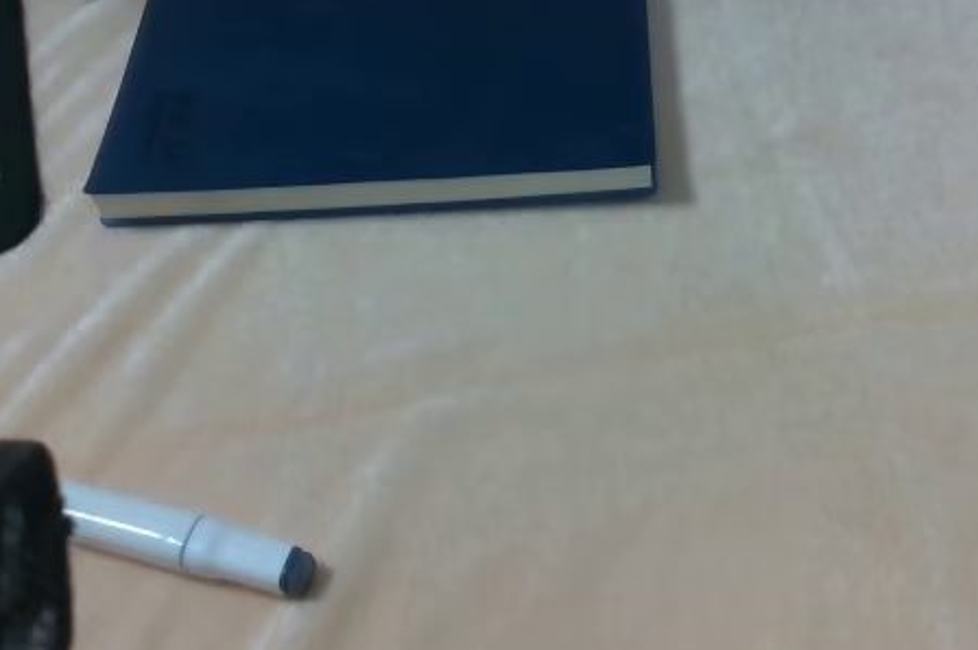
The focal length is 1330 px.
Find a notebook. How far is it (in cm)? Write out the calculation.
Position in the image: (437, 68)
Endpoints: (121, 86), (647, 56)
Apparent size = √((647 - 121)² + (86 - 56)²) = 527 px
True size ≈ 20.8 cm
Depth = focal length × true size / apparent size = 1330 × 20.8 / 527 = 52.5 cm
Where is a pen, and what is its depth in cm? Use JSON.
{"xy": [180, 539], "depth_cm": 39.2}
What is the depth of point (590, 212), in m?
0.485
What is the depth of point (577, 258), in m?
0.470
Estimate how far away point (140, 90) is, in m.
0.527
